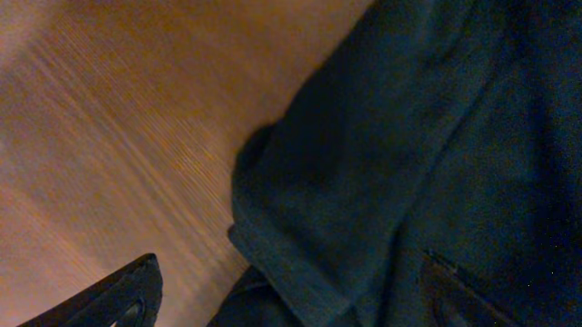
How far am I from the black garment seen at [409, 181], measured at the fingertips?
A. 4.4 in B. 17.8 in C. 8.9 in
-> A. 4.4 in
